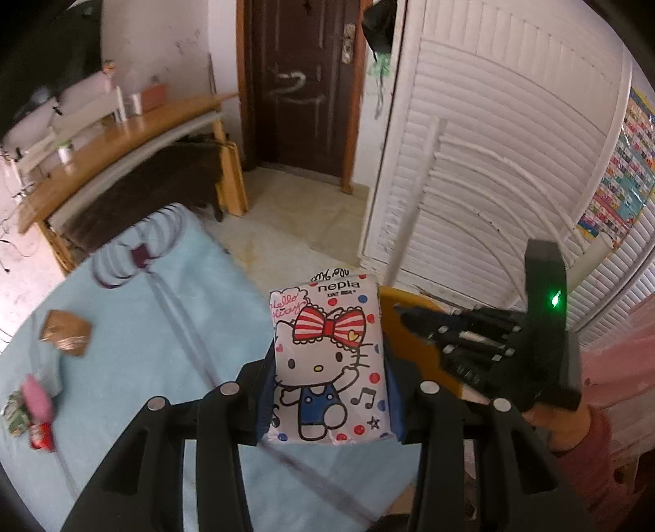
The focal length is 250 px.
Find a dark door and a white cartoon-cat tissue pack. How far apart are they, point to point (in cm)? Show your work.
Dark door: at (294, 81), depth ~ 122.1 cm
White cartoon-cat tissue pack: at (327, 351), depth ~ 9.9 cm
Difference across the image ~ 130.0 cm
Depth difference = 122.1 - 9.9 = 112.2 cm
Distance = sqrt(difference across the image**2 + depth difference**2) = sqrt(130.0**2 + 112.2**2) = 171.7 cm
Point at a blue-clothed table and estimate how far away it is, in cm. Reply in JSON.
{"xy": [163, 326], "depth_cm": 17.7}
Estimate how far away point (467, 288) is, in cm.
100.7
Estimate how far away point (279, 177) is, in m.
1.741
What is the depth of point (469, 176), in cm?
65.4
